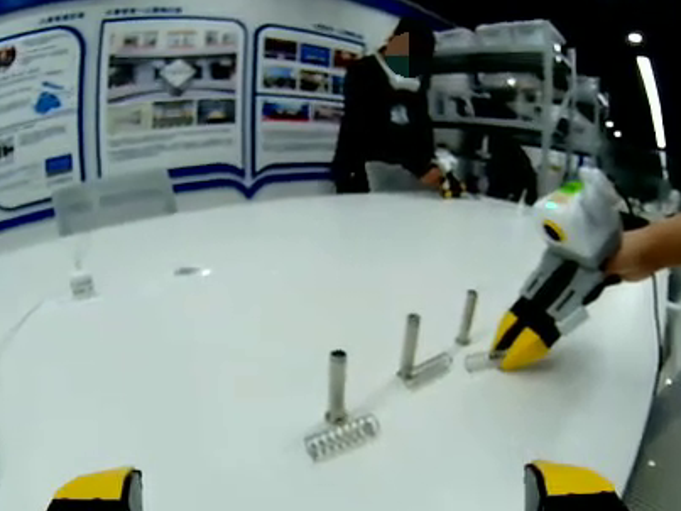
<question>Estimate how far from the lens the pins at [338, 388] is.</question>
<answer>It's about 23.3 centimeters away.</answer>
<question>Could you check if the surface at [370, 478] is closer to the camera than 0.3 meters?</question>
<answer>yes</answer>
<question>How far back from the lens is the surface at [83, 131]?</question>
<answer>About 159.1 centimeters from the camera.</answer>
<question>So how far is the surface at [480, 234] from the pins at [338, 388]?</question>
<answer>My estimate is 75.0 centimeters.</answer>
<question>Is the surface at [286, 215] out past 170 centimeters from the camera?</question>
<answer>no</answer>
